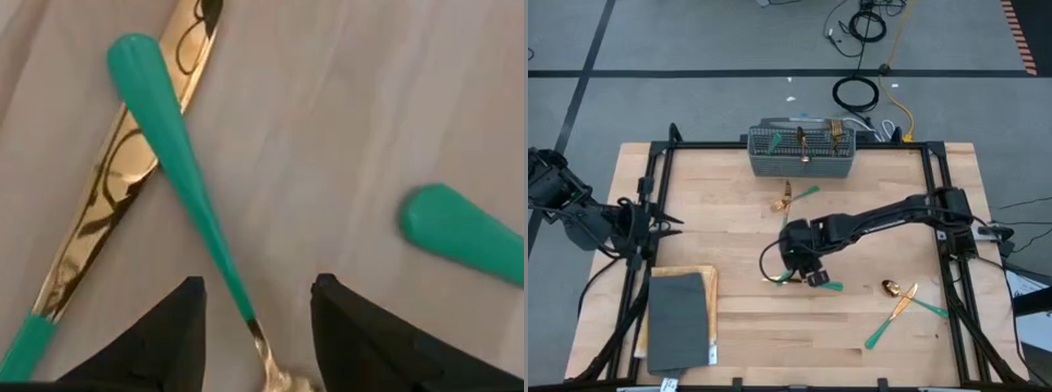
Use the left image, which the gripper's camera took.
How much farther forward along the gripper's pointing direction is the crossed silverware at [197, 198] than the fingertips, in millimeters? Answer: 28 millimeters ahead.
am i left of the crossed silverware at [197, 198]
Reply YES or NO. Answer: NO
